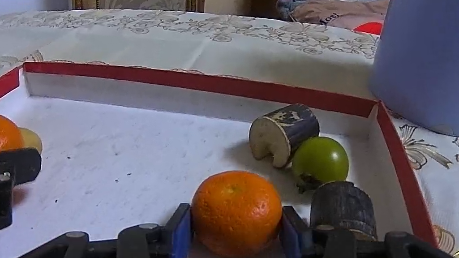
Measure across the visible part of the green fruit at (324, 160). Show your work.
Actual size: about 3.4 cm
Edge pixels: (291, 169), (347, 154)
Apparent size = sqrt((347 - 291)^2 + (169 - 154)^2) = 58 px
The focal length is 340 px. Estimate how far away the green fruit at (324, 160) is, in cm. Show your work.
Distance = focal length * actual size / apparent size = 340 * 3.4 / 58 = 19.9 cm
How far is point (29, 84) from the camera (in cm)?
26.7
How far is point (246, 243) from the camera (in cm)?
12.5
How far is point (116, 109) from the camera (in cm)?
26.3
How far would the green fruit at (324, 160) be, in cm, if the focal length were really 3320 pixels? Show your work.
Distance = focal length * actual size / apparent size = 3320 * 3.4 / 58 = 194.6 cm
